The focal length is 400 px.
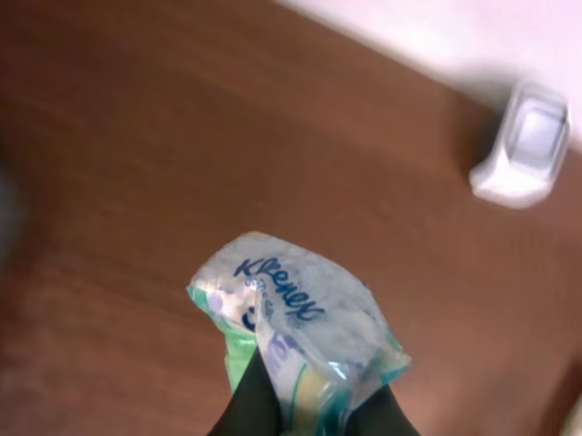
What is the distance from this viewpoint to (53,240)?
43.6cm

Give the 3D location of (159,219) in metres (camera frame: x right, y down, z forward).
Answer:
(-0.150, 0.002, 0.462)

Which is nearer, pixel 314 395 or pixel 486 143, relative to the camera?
pixel 314 395

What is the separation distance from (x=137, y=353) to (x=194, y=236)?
5.44 inches

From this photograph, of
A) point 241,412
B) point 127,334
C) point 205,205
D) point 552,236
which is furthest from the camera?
point 552,236

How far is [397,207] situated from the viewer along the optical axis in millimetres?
525

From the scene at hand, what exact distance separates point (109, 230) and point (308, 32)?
36.7 centimetres

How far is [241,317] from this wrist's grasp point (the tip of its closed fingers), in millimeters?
22

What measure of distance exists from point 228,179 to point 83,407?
0.286 meters

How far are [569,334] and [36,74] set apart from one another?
774mm

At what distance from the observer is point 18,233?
43.1 centimetres

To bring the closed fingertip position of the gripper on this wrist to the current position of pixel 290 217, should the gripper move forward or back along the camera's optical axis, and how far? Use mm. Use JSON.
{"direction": "forward", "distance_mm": 398}

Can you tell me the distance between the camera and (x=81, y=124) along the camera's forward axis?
0.465 metres

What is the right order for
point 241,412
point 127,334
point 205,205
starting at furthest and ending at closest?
1. point 205,205
2. point 127,334
3. point 241,412

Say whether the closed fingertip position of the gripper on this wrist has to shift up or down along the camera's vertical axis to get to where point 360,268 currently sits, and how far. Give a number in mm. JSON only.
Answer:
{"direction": "down", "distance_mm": 30}

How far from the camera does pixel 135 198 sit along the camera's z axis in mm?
461

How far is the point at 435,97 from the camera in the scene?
0.569 meters

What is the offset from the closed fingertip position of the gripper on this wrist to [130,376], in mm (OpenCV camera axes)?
(-175, 133, 331)

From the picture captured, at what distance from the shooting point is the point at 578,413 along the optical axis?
1.666ft

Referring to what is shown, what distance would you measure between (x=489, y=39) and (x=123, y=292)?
521mm

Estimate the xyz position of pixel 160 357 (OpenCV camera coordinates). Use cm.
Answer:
(-14.0, 15.2, 43.5)

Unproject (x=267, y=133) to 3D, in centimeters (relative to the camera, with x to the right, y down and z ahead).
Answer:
(-2.9, -10.8, 50.7)

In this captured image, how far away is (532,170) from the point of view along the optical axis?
49.8cm

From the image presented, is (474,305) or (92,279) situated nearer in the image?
(92,279)

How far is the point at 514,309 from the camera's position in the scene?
1.745 ft

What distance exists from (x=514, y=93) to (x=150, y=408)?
1.939ft

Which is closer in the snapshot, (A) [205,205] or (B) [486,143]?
(A) [205,205]
